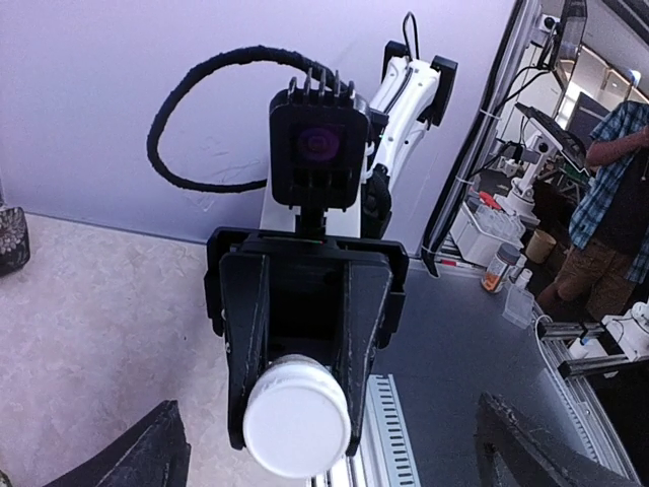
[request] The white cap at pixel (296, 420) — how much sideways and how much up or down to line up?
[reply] Left 0.009 m and up 0.009 m
